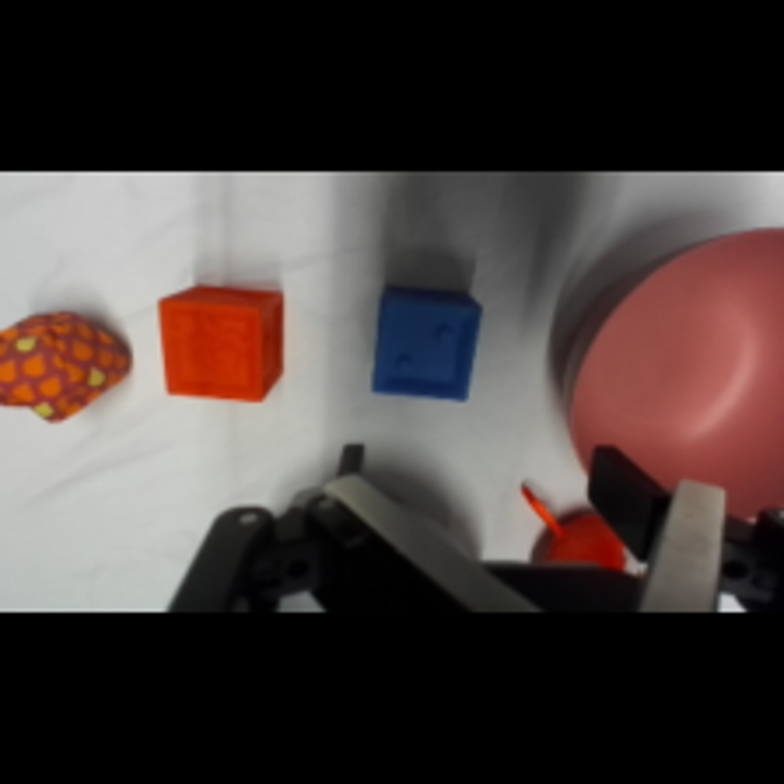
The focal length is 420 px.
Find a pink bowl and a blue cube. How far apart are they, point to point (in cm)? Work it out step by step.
Pink bowl: at (691, 358), depth: about 28.7 cm
Blue cube: at (428, 341), depth: about 23.9 cm
Offset in the image plane: about 18.2 cm
Depth offset = 28.7 - 23.9 = 4.8 cm
Straight-line distance = sqrt(offset in the image plane^2 + depth offset^2) = sqrt(18.2^2 + 4.8^2) = 18.8 cm
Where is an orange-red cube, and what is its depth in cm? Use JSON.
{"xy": [222, 341], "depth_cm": 23.9}
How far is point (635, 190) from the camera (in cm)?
25.6
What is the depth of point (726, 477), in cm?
28.8
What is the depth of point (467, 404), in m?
0.303
